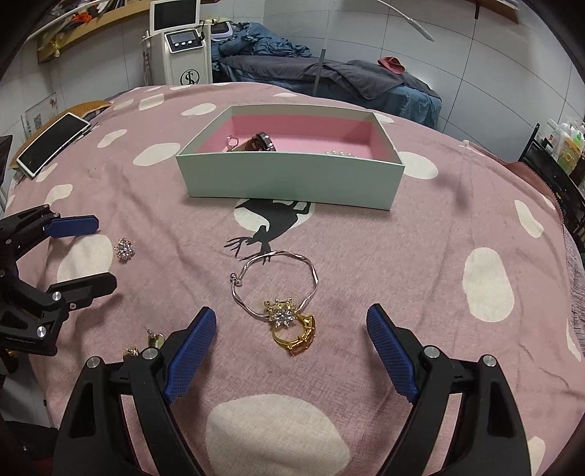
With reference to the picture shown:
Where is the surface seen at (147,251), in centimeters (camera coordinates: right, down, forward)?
(-11.6, 0.4, 15.4)

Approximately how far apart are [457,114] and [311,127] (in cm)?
121.7

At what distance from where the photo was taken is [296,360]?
0.109m

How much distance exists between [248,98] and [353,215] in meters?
0.390

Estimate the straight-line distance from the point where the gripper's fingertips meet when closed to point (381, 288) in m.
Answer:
0.059

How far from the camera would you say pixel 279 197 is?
19.7cm

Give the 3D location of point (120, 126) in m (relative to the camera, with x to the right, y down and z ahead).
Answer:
(-0.382, -0.267, 0.333)

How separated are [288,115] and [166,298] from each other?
0.862 ft

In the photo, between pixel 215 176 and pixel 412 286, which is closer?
pixel 412 286

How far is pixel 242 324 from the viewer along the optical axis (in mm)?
122

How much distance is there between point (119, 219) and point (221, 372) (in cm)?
17.6

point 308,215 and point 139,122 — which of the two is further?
point 139,122

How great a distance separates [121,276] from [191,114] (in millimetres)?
355

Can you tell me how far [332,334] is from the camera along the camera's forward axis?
0.389 feet

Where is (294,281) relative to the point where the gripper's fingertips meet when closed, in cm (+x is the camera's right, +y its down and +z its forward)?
(0.1, -1.5, 1.4)

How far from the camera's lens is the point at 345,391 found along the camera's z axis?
0.310ft

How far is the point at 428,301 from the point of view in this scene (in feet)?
0.418

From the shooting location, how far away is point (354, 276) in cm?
14.5

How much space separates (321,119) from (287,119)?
4.6cm

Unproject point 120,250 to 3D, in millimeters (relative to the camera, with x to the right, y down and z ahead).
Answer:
(-143, 3, 147)

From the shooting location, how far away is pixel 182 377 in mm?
69

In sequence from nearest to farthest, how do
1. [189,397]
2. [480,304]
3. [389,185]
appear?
[189,397] < [480,304] < [389,185]

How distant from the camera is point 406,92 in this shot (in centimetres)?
62.4

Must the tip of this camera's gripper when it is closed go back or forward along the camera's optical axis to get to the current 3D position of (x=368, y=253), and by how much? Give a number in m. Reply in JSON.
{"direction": "forward", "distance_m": 0.028}

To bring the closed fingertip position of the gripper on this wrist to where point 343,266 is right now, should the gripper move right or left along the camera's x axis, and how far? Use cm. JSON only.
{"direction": "right", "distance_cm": 3.4}

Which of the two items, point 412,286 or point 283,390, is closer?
point 283,390

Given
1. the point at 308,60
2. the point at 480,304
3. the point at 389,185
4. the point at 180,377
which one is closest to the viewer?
the point at 180,377
